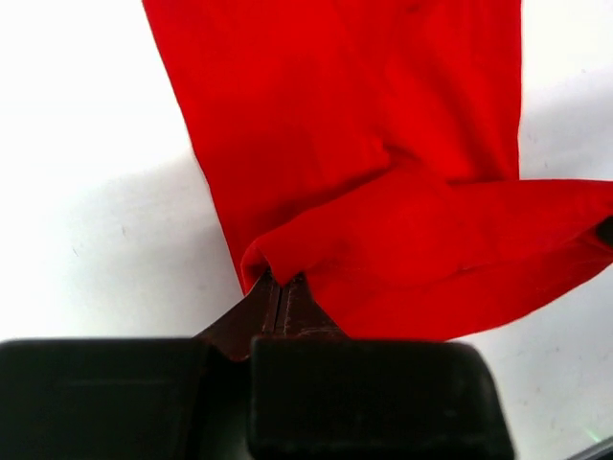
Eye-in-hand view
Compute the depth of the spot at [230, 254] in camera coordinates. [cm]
Approx. 22.2 centimeters.
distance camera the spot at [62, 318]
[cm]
Approx. 20.7 centimeters.
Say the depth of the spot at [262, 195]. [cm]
Approx. 21.6 centimeters.
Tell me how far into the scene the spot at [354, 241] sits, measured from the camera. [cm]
Approx. 17.7 centimeters.
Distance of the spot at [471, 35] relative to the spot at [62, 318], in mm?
Approx. 290 millimeters.
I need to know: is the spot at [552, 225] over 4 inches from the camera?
Yes.
